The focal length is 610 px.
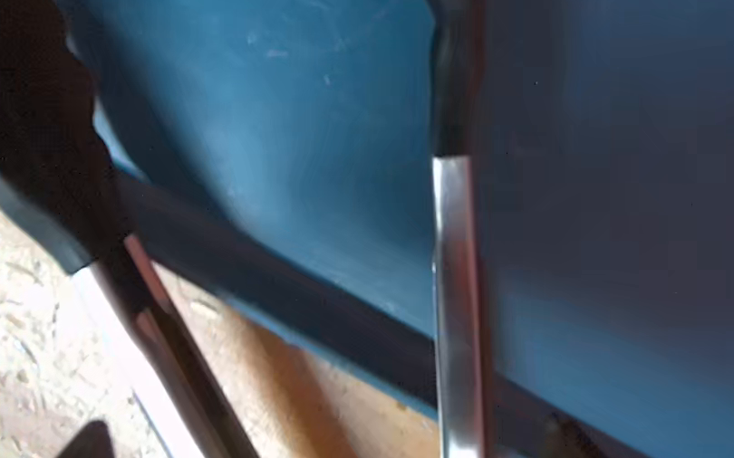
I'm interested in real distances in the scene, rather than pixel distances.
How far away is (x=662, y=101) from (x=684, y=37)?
0.01 meters

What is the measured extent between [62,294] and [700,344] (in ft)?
0.49

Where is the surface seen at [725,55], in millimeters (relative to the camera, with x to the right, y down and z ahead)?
(76, -35, 131)

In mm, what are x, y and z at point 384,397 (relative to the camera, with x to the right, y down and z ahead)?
(4, 36, 155)

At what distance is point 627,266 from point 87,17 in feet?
0.43

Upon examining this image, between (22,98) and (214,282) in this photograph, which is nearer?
(22,98)

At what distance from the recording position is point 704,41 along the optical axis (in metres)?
0.13

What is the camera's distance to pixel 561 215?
139 millimetres

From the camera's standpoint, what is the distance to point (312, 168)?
0.452 feet

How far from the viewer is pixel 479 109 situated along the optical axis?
0.438ft

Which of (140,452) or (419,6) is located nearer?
(419,6)

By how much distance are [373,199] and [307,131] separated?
2.1cm

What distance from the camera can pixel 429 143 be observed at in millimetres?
133

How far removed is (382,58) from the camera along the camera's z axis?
131 millimetres

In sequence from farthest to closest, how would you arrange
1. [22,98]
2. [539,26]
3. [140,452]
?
[140,452]
[539,26]
[22,98]

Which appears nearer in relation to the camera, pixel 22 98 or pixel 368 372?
pixel 22 98

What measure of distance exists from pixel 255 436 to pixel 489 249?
0.07 m

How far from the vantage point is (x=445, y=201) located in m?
0.13

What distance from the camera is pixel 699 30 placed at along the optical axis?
0.13 metres

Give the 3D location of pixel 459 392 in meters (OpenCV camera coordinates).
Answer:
(0.019, 0.030, 0.135)

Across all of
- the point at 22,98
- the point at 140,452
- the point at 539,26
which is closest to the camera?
the point at 22,98

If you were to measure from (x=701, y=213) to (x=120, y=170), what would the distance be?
13.0 cm

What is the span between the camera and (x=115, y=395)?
0.16 m
